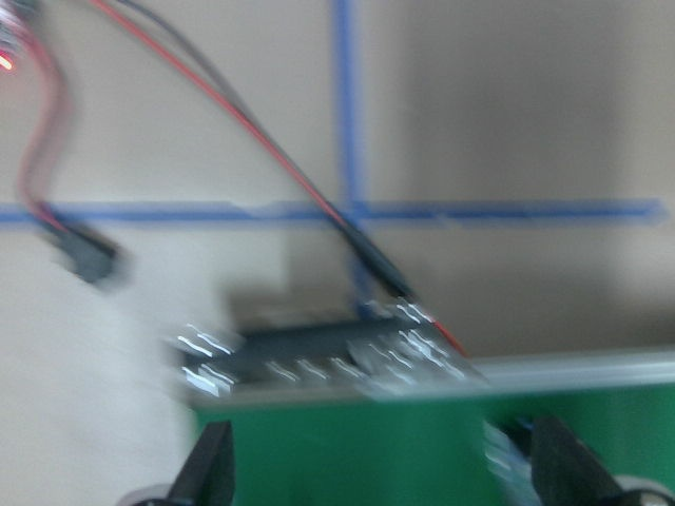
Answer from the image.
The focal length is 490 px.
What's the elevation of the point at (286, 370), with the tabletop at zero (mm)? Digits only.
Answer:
64
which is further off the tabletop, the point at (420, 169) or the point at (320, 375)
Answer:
point at (320, 375)
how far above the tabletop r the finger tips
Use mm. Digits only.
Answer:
126
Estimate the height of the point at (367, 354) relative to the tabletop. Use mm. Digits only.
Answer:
51
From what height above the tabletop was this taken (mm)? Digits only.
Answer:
276
